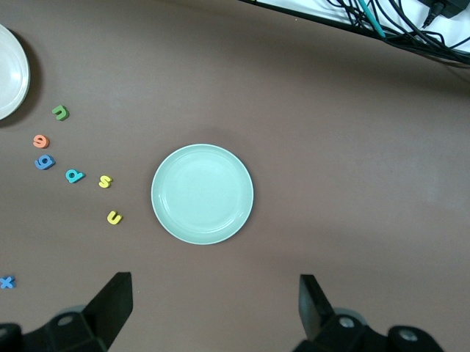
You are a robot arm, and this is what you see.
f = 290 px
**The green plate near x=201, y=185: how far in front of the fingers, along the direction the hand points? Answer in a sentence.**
Along the tool axis, the green plate near x=201, y=185 sits beyond the tool tip by 41.0 cm.

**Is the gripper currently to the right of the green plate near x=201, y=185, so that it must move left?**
Yes

